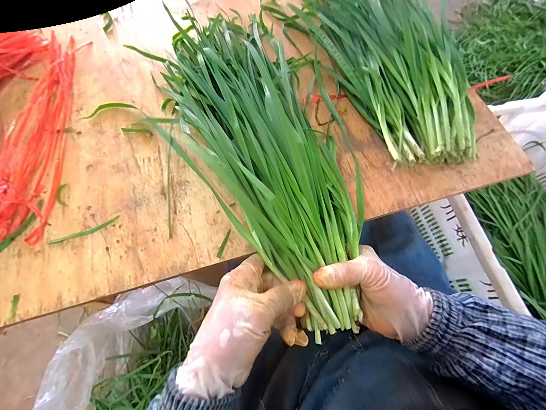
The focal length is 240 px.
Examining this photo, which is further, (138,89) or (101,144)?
(138,89)

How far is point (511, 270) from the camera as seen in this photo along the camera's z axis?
0.576 metres

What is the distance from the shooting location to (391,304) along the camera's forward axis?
214mm

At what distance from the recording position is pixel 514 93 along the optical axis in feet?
3.425

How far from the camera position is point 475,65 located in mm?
1130

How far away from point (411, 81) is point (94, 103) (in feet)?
1.507

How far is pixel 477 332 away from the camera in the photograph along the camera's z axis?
21.1 cm

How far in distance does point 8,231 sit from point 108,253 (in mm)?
120

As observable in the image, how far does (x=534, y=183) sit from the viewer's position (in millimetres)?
661

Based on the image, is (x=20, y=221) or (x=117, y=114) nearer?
(x=20, y=221)

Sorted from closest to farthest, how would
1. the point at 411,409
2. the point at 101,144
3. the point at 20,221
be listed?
the point at 411,409, the point at 20,221, the point at 101,144

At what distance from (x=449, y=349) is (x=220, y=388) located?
0.658ft

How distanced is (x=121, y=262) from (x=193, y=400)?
179 mm

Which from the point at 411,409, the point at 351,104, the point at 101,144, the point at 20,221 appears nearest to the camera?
the point at 411,409

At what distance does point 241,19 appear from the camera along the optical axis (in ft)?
1.486

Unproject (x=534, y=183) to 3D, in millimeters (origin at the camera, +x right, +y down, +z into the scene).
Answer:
(727, -59, 662)

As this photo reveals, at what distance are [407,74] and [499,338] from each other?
321 millimetres

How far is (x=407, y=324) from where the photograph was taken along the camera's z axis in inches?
8.62

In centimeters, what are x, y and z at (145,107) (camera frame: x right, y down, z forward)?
(-19.3, -14.8, 37.0)

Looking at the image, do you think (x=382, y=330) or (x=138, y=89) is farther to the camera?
(x=138, y=89)

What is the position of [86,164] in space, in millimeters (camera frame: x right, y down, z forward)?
(-249, -54, 328)

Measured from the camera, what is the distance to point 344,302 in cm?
22.9

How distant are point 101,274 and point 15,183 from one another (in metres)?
0.170
